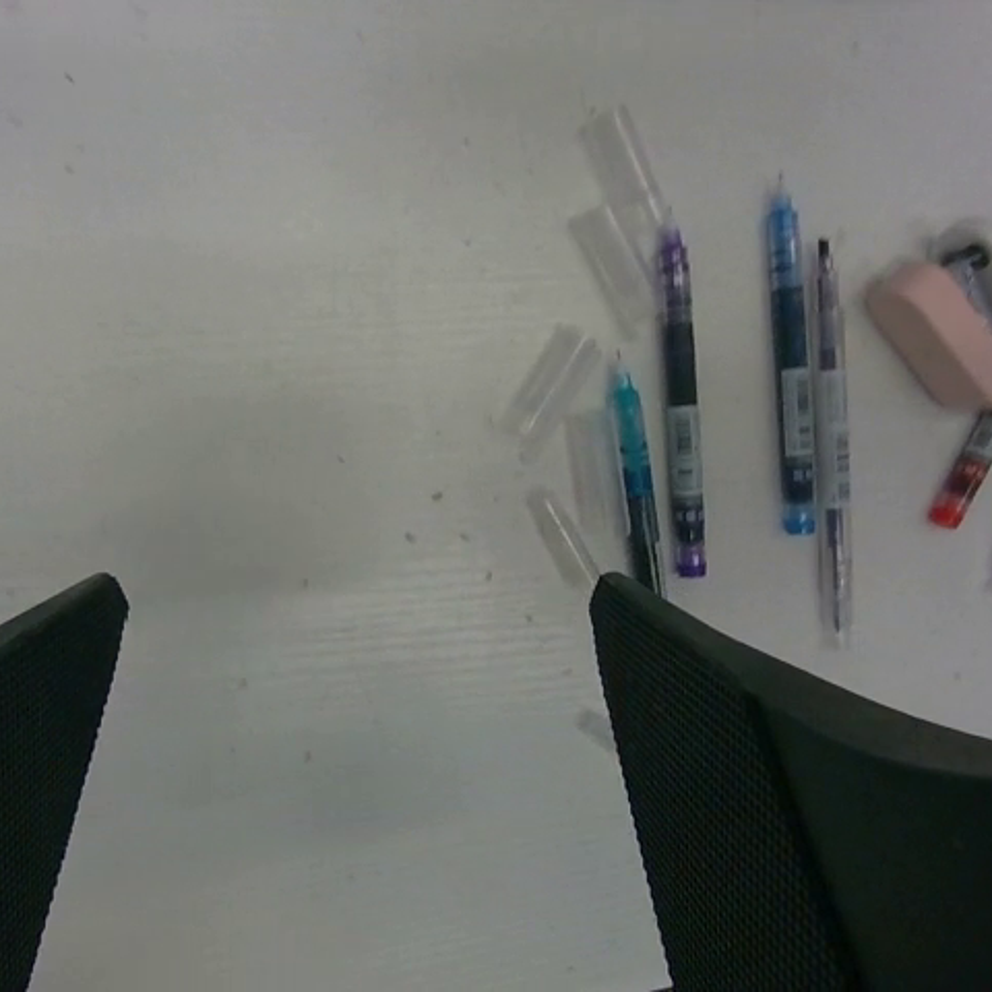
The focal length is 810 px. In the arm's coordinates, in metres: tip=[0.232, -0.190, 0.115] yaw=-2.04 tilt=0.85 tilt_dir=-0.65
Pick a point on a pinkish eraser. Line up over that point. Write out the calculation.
Pinkish eraser: at (922, 311)
Where the gripper would land: (293, 576)
Error right in the image ≈ 0.205 m
Error up in the image ≈ 0.086 m
Image right, in the arm's axes = (cos(yaw), sin(yaw)) = (cos(-2.04), sin(-2.04)) = (-0.452, -0.892)
Image up, in the arm's axes = (-sin(yaw), cos(yaw)) = (0.892, -0.452)
Move = error right × image right + error up × image up = 0.205 × (-0.452, -0.892) + 0.086 × (0.892, -0.452) = (-0.016, -0.222) m
Target = tip + move = (0.232, -0.190) + (-0.016, -0.222) = (0.216, -0.412) m
Length of the move = √((-0.016)² + (-0.222)²) = 0.223 m
Already lined up (within 0.02 m)? 0.223 ≥ 0.02, so no
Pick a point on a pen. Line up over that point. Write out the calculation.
Pen: at (674, 267)
Where the gripper would land: (293, 576)
Error right in the image ≈ 0.124 m
Error up in the image ≈ 0.100 m
Image right, in the arm's axes = (cos(yaw), sin(yaw)) = (cos(-2.04), sin(-2.04)) = (-0.452, -0.892)
Image up, in the arm's axes = (-sin(yaw), cos(yaw)) = (0.892, -0.452)
Move = error right × image right + error up × image up = 0.124 × (-0.452, -0.892) + 0.100 × (0.892, -0.452) = (0.033, -0.156) m
Target = tip + move = (0.232, -0.190) + (0.033, -0.156) = (0.265, -0.346) m
Length of the move = √(0.033² + (-0.156)²) = 0.159 m
Already lined up (within 0.02 m)? 0.159 ≥ 0.02, so no
